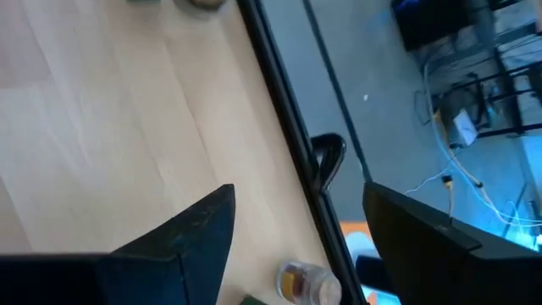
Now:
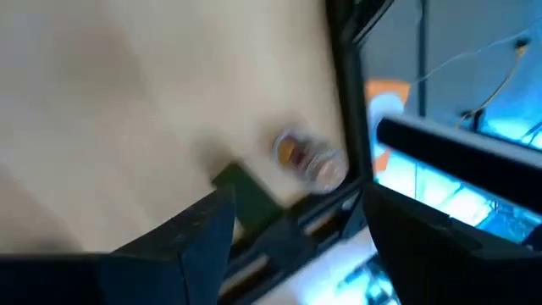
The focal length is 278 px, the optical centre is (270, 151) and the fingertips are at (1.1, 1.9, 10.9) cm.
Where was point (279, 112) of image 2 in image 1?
[277, 248]
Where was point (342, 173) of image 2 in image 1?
[338, 292]
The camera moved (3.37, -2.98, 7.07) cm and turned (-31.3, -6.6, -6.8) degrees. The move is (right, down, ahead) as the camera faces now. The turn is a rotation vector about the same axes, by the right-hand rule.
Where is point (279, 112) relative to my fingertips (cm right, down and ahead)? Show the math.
In image 1: (277, 248)
Lens distortion: small
Without the rotation = (277, 248) rotated by (31.3, 6.6, 6.8) degrees = (307, 94)
Disparity in x = 307 − 279 = 28 px
Pixels from centre = 307 − 270 = 37 px
Depth = (focal length × move right − pixels from centre × move ahead) ÷ disparity = (278 × 3.37 − 37 × 7.07) ÷ 28 = (936.86 − 261.59) ÷ 28 = 675.27 ÷ 28 = 24.1 cm
Right of the camera = (x − centre x) × depth ÷ focal length = (279 − 270) × 24.1 ÷ 278 = 0.8 cm
Down from the camera = (y − centre y) × depth ÷ focal length = (112 − 151) × 24.1 ÷ 278 = -3.4 cm
Offset = (right, down, depth) − fingertips = (0.8, -3.4, 24.1) − (1.1, 1.9, 10.9) = (-0.3, -5.3, 13.2) cm
Between the fingers? no
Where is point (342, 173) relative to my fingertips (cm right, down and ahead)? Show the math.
In image 1: (338, 292)
Lens distortion: small
Without the rotation = (338, 292) rotated by (31.3, 6.6, 6.8) degrees = (356, 139)
Disparity in y = 139 − 173 = -34 px
Pixels from centre = 139 − 151 = -12 px
Depth = (focal length × move down − pixels from centre × move ahead) ÷ disparity = (278 × (-2.98) − (-12) × 7.07) ÷ (-34) = (-828.44 − (-84.84)) ÷ (-34) = -743.6 ÷ (-34) = 21.9 cm
Right of the camera = (x − centre x) × depth ÷ focal length = (342 − 270) × 21.9 ÷ 278 = 5.7 cm
Down from the camera = (y − centre y) × depth ÷ focal length = (173 − 151) × 21.9 ÷ 278 = 1.7 cm
Offset = (right, down, depth) − fingertips = (5.7, 1.7, 21.9) − (1.1, 1.9, 10.9) = (4.6, -0.2, 11.0) cm
Between the fingers? no
